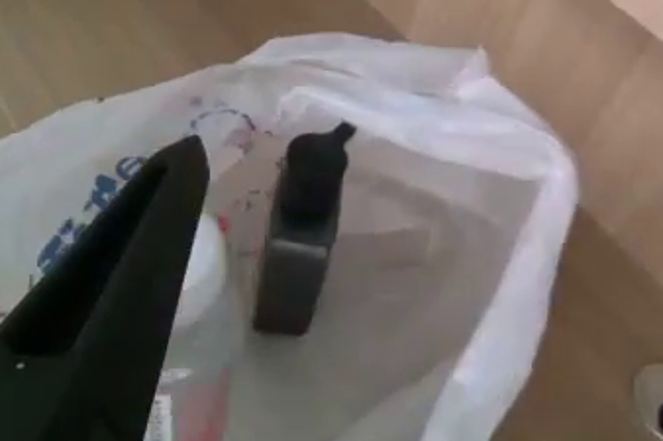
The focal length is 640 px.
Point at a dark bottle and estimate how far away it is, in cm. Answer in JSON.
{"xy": [299, 238], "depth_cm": 32.2}
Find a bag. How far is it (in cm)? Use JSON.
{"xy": [465, 149], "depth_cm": 33.4}
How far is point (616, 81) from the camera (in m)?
0.464
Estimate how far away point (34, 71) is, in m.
0.463
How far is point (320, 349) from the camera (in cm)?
37.7
